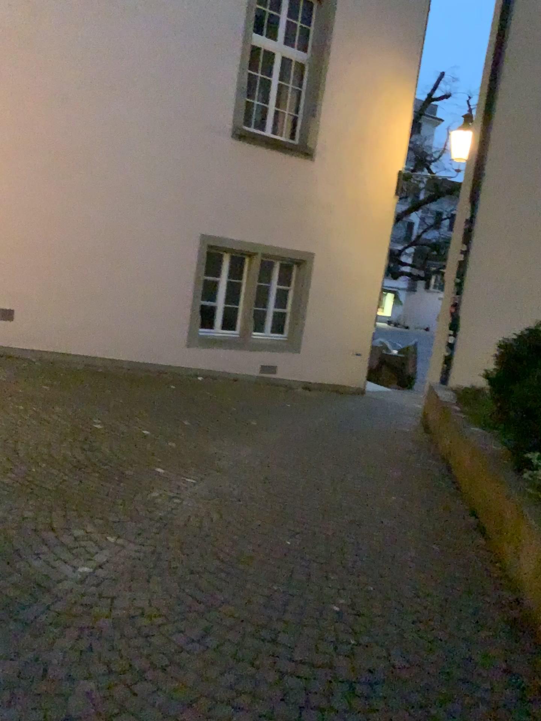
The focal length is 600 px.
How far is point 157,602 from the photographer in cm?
268

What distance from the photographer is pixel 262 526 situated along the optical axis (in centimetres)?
372

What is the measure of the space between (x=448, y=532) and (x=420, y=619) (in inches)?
51.3

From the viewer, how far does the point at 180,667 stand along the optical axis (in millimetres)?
2250

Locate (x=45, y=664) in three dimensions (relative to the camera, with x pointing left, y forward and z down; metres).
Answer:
(0.82, 2.18, 1.14)

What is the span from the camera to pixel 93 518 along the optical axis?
3490 mm

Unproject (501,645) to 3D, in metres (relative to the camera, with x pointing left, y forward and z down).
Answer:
(-1.03, 2.64, 1.29)

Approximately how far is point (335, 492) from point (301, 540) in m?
1.05

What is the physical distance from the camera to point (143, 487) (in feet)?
13.5

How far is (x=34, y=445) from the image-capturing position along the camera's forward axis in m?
4.42

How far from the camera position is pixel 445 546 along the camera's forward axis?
12.3ft

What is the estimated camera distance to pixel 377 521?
403 centimetres

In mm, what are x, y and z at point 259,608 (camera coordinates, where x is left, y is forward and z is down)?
(47, 2725, 1165)

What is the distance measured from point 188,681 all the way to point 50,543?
1.26 meters

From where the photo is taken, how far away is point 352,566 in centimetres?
327
